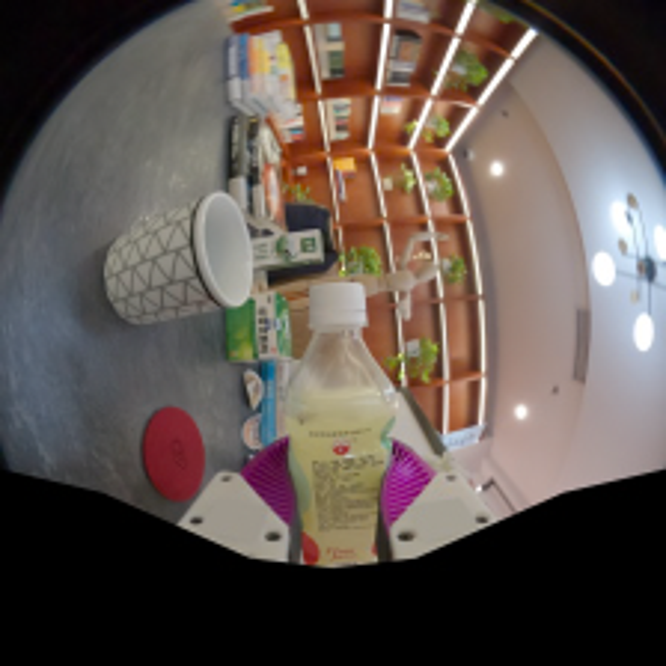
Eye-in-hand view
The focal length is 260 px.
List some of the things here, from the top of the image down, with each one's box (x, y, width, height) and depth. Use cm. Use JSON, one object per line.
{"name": "green potted plant", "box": [404, 116, 45, 27], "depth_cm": 165.1}
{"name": "book", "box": [333, 158, 24, 20], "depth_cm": 223.0}
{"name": "green potted plant", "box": [398, 164, 18, 29], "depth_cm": 211.6}
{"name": "green potted plant", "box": [425, 166, 30, 36], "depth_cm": 209.2}
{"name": "green potted plant", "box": [282, 184, 30, 18], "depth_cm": 198.1}
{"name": "white patterned cup", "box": [104, 193, 149, 131], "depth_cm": 11.8}
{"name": "green potted plant", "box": [339, 247, 45, 30], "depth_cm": 223.2}
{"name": "green potted plant", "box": [443, 256, 24, 29], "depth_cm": 220.1}
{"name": "green box", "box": [226, 291, 65, 72], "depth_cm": 31.6}
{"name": "green potted plant", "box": [387, 336, 53, 48], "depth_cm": 225.3}
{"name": "red round coaster", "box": [143, 407, 62, 95], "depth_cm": 17.3}

